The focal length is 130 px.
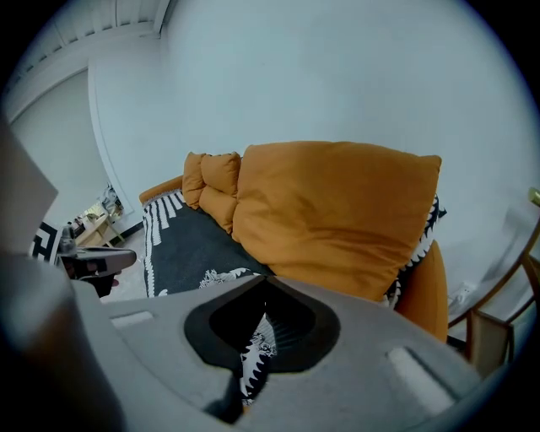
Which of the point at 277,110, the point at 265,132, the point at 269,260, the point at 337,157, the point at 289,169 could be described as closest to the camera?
the point at 337,157

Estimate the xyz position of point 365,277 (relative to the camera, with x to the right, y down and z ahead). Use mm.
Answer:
(159, 102, 164)

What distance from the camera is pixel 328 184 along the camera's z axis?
0.204 meters

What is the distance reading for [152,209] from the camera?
2.734 ft

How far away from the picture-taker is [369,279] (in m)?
0.160

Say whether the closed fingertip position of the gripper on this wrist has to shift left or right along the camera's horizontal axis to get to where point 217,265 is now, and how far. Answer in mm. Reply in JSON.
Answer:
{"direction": "left", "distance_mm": 159}

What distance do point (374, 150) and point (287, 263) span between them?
282mm

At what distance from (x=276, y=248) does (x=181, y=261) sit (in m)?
0.378

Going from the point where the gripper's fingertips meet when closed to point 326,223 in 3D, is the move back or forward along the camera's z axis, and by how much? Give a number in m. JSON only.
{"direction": "forward", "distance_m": 0.106}

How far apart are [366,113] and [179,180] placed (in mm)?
1352

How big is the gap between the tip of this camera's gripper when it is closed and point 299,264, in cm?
17.0

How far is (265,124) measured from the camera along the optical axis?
41.7cm

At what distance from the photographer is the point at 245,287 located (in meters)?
0.086

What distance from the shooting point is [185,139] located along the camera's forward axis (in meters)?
1.096

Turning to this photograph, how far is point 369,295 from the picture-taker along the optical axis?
15.7 centimetres

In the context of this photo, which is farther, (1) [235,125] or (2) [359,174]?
(1) [235,125]

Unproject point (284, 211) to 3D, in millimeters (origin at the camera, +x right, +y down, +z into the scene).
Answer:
(38, -7, 280)

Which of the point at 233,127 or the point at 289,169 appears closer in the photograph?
the point at 289,169

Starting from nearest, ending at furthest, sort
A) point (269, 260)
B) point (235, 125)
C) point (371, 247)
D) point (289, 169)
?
point (371, 247), point (289, 169), point (269, 260), point (235, 125)

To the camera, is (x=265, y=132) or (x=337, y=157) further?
(x=265, y=132)

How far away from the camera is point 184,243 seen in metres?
0.499

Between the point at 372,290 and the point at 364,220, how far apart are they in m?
0.119

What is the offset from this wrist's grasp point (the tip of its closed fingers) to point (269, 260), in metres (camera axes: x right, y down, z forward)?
(0.012, 0.065, 0.211)

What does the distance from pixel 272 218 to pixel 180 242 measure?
0.461 metres

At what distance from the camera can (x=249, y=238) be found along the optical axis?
0.383m

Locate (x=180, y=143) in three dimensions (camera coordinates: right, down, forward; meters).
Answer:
(-1.057, -0.863, 1.262)

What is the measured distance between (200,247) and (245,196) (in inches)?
11.32
